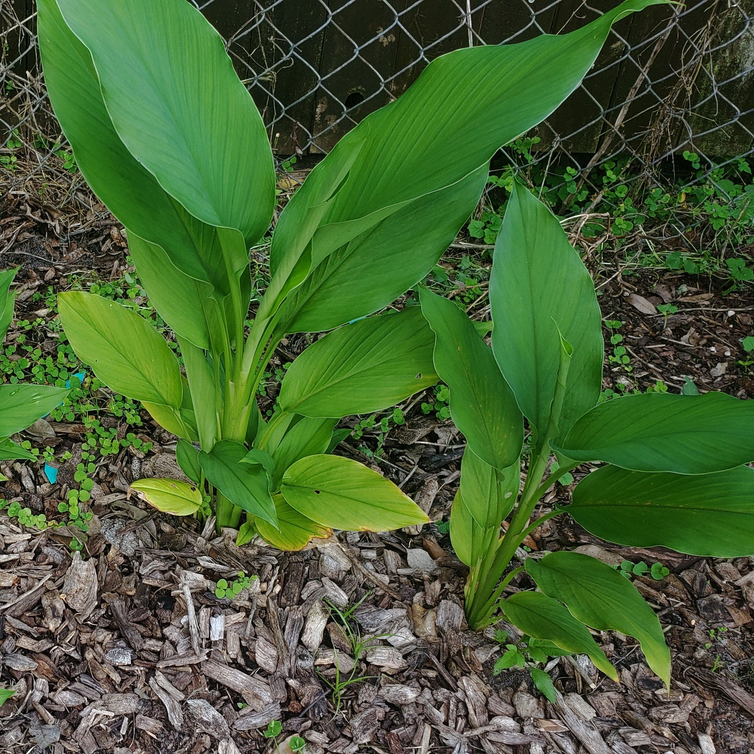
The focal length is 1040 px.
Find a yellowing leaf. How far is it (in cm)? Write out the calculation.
Position in the image: (169, 495)
Edge pixels: (131, 485), (201, 503)
Apparent size = √((201 − 131)² + (503 − 485)²) = 72 px
Real size ≈ 7.8 cm
Distance from the camera = focal length × real size / apparent size = 1040 × 7.8 / 72 = 112.7 cm
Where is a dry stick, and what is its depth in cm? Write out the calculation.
Position in the image: (618, 120)
Edge pixels: (565, 208), (671, 24)
Apparent size = √((671 − 565)² + (208 − 24)²) = 212 px
Real size ≈ 34.2 cm
Distance from the camera = focal length × real size / apparent size = 1040 × 34.2 / 212 = 167.8 cm
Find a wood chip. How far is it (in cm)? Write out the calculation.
Position in the image: (240, 684)
Edge pixels: (203, 662), (271, 702)
Apparent size = √((271 − 203)² + (702 − 662)²) = 79 px
Real size ≈ 8.2 cm
Distance from the camera = focal length × real size / apparent size = 1040 × 8.2 / 79 = 107.9 cm
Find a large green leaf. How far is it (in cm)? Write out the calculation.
Position in the image: (540, 312)
Edge pixels: (516, 182), (562, 435)
Apparent size = √((562 − 516)² + (435 − 182)²) = 257 px
Real size ≈ 25.9 cm
Distance from the camera = focal length × real size / apparent size = 1040 × 25.9 / 257 = 104.8 cm
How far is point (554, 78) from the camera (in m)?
0.922
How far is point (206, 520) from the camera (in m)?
1.201
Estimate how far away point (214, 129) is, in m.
0.990
